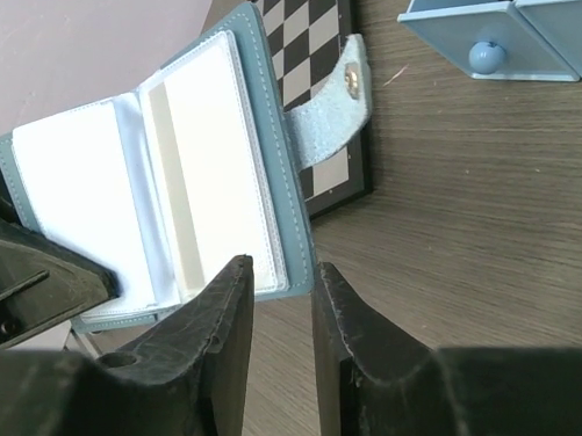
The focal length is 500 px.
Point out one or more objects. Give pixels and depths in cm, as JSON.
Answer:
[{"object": "snap", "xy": [342, 93], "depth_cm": 16.5}]

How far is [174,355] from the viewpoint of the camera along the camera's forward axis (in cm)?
7.8

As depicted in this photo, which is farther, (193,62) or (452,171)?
(452,171)

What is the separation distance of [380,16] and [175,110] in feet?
0.918

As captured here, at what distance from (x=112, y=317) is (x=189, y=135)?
0.093 m

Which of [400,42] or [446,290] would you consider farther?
[400,42]

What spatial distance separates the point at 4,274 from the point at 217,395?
206 mm

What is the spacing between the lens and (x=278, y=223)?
7.24 inches

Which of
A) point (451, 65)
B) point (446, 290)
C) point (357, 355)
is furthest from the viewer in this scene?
point (451, 65)

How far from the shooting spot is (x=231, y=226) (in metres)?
0.193

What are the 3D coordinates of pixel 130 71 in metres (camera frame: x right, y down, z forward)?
(-0.239, -0.219, 0.747)

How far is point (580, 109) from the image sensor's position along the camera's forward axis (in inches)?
10.54

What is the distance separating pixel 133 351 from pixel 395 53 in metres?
0.363

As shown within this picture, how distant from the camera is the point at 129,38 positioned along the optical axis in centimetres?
73.9

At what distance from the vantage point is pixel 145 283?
21.6cm

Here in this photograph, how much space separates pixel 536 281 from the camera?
0.260 meters

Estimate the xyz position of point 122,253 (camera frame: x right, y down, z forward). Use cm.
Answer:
(-7.3, 1.5, 21.9)

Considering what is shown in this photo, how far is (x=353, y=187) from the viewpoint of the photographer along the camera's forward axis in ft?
1.164
